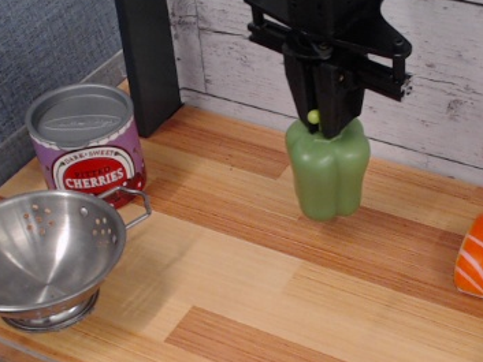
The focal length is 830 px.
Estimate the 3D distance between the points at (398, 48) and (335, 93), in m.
0.044
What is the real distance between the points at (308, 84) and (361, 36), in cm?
4.9
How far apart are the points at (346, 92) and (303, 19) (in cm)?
4.2
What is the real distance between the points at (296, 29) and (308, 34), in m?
0.009
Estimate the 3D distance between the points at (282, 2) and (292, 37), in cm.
1.8
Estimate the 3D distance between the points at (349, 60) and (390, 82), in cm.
2.5
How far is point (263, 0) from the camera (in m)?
0.431
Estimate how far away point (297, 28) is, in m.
0.412
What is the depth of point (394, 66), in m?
0.399
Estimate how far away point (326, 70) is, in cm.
41.6
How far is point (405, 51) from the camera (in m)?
0.391
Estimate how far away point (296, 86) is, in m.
0.441
